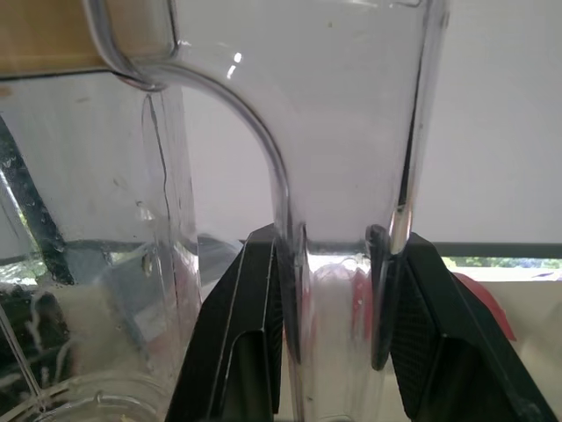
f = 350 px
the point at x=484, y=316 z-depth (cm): 6
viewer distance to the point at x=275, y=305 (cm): 7
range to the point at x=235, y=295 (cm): 6
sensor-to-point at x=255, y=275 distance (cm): 7
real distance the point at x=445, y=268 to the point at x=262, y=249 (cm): 4
